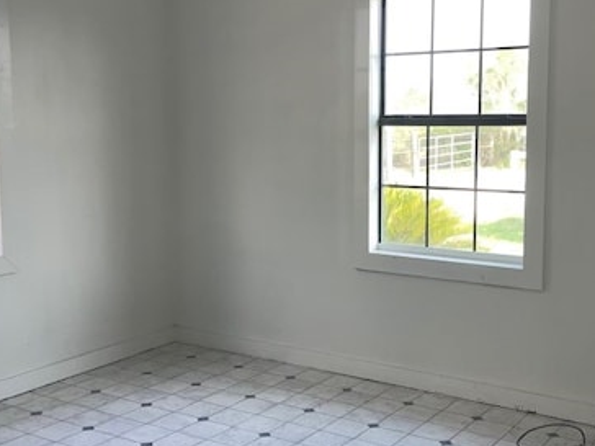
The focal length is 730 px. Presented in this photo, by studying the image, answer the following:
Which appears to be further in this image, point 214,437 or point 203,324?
point 203,324

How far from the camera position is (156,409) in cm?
393

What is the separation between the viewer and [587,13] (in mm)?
3436

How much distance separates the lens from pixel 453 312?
3999 millimetres

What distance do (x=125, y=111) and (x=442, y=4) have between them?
6.71 feet

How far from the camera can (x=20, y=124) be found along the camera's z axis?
4.02m

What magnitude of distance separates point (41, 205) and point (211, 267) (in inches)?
47.0

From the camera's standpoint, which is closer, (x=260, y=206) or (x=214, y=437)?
(x=214, y=437)

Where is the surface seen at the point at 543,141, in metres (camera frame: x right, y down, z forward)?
(1.23, -0.41, 3.60)

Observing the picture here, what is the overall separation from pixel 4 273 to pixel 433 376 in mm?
2409

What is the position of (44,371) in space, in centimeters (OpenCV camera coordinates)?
(-144, 85, 428)

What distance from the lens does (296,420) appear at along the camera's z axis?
376cm

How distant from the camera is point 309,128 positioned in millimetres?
4363

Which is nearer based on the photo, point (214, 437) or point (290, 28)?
point (214, 437)

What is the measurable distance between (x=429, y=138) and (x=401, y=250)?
0.66m

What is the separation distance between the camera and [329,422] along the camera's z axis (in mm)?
3735

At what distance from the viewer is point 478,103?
153 inches

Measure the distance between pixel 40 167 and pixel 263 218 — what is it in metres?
1.34

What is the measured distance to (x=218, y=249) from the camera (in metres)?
4.86

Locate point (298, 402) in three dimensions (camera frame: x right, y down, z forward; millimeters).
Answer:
(7, 971, 3997)

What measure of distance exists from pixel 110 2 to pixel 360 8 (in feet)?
5.02
